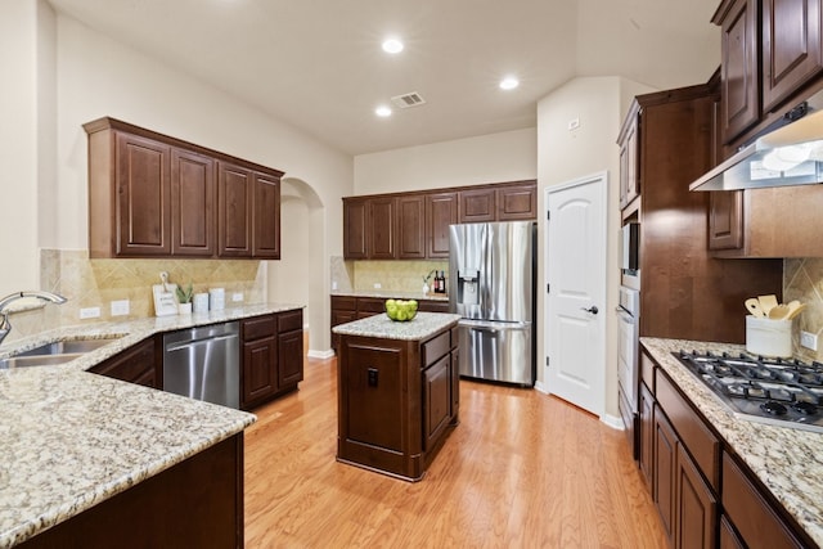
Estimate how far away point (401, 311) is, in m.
2.684
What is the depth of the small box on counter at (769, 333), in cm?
172.2
